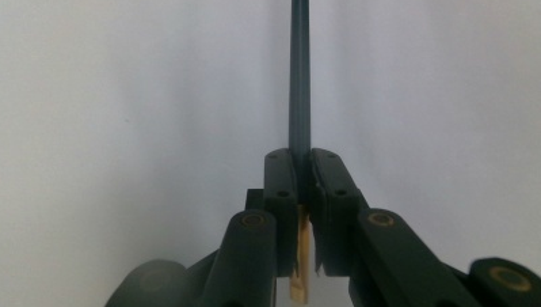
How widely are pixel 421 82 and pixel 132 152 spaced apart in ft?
0.484

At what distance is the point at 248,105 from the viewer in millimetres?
146

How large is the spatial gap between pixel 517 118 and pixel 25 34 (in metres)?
0.249

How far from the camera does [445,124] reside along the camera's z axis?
139 mm

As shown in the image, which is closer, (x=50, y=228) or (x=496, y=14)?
(x=496, y=14)

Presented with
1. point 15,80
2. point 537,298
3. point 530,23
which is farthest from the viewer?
point 15,80

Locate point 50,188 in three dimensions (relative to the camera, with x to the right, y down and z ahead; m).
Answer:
(-0.116, 0.018, 0.156)

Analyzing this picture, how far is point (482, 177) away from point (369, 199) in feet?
0.177

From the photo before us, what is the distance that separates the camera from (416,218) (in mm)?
141

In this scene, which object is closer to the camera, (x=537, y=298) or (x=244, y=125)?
(x=537, y=298)

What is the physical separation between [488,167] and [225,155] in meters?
0.127

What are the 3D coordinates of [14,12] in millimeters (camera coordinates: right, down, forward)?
(-134, -73, 155)

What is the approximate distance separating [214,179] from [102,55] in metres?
0.087

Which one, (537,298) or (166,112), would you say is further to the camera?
(166,112)

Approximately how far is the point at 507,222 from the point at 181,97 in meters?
0.170

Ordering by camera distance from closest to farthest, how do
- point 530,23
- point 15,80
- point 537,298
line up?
point 537,298, point 530,23, point 15,80

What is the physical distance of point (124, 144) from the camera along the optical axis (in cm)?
15.2

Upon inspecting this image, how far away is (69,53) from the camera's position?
154 mm

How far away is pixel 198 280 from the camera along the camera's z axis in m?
0.059

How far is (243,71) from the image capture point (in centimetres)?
14.6

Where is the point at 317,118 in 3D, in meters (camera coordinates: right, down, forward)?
(0.023, -0.017, 0.144)

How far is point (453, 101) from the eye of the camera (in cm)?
13.8

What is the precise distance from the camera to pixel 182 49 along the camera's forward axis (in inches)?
5.85
